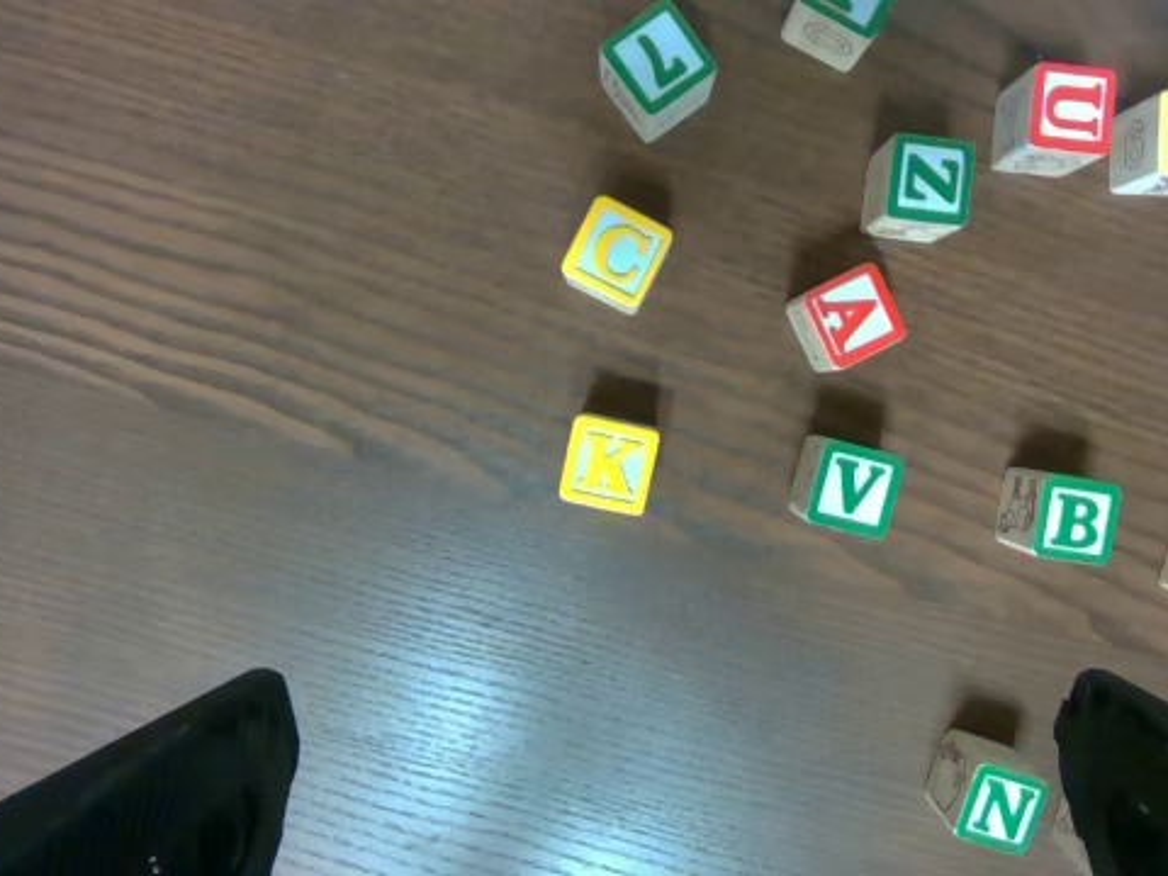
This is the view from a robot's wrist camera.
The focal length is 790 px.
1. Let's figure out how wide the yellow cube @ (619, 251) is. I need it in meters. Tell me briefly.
roughly 0.030 m
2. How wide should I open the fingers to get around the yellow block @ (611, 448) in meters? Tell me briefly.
0.029 m, roughly.
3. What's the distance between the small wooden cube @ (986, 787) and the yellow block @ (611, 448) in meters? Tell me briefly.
About 0.186 m, straight-line.
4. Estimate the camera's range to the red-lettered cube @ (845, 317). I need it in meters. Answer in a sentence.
It's about 0.276 m away.
